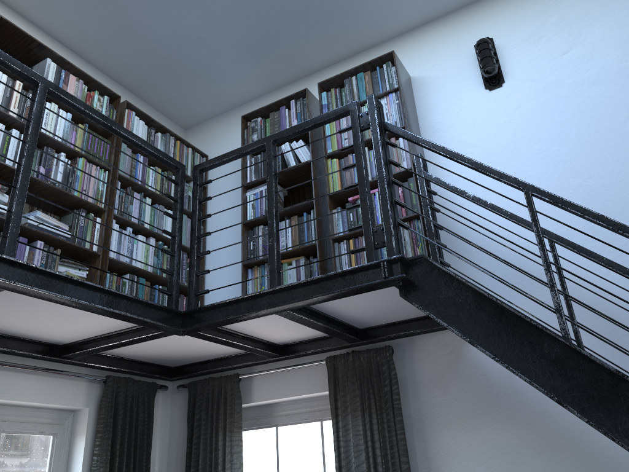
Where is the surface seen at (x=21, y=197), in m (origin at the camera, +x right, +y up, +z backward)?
(-1.11, 0.06, -2.06)

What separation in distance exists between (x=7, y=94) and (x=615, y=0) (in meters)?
3.43

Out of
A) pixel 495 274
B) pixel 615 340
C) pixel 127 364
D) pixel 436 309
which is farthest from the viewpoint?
pixel 127 364

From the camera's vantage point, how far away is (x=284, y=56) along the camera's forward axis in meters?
3.96

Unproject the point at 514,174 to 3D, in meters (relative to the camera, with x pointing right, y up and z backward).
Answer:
(1.12, 0.22, -3.04)

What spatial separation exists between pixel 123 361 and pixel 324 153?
180 cm

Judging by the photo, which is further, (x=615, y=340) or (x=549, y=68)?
(x=549, y=68)

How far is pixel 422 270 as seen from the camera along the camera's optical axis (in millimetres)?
2192

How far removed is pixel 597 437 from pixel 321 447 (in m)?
1.49

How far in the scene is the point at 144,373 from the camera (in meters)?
3.45

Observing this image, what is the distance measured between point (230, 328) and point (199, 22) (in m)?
2.04

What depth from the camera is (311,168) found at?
353 centimetres

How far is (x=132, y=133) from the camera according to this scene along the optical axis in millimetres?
2707

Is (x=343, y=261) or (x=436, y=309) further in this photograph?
(x=343, y=261)

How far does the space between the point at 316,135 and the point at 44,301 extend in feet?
6.39

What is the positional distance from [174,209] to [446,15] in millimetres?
2255

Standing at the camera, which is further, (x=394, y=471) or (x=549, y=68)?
(x=549, y=68)

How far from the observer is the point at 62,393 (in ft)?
9.89

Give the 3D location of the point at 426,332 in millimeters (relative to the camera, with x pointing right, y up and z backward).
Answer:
(606, -641, -2941)

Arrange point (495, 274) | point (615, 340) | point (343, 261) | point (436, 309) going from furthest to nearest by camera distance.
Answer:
point (343, 261) → point (495, 274) → point (615, 340) → point (436, 309)

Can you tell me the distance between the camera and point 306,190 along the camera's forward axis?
3.74 meters

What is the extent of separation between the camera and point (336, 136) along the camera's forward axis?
3.43m

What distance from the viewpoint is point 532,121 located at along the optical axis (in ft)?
10.2
